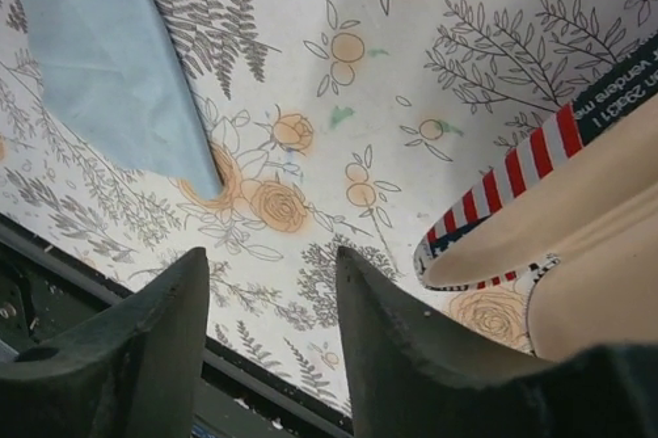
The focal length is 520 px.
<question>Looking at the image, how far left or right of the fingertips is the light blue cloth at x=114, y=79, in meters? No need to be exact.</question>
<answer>left: 0.08</answer>
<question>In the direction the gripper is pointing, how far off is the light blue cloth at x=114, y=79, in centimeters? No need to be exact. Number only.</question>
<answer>12</answer>
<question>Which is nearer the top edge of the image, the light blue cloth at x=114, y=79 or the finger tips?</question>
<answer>the light blue cloth at x=114, y=79</answer>
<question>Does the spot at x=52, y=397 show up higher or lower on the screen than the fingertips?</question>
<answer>lower</answer>
